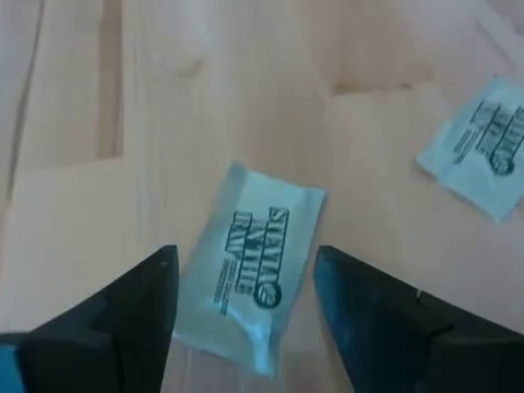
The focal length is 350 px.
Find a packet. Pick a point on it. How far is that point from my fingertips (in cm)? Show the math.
Where the fingertips would meet: at (249, 261), depth ~ 11.0 cm
Packet: at (243, 269), depth ~ 10.9 cm
Ahead = object depth - fingertip depth = 10.9 - 11.0 = -0.1 cm
Right of the fingertips ~ -0.2 cm
Down from the fingertips ~ 0.2 cm
Total distance = sqrt(ahead**2 + right**2 + down**2) = sqrt((-0.1)**2 + (-0.2)**2 + 0.2**2) = 0.3 cm
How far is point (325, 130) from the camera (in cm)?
13.4
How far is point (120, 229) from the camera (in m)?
0.12
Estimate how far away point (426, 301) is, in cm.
7.0
